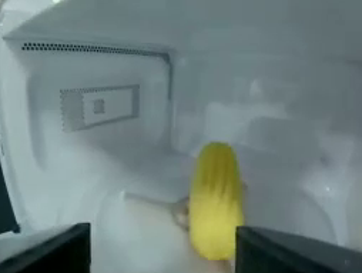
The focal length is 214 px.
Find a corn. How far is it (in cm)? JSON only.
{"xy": [215, 201], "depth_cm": 16.7}
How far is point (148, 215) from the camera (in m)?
0.202
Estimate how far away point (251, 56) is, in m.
0.294
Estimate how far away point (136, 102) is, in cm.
33.9
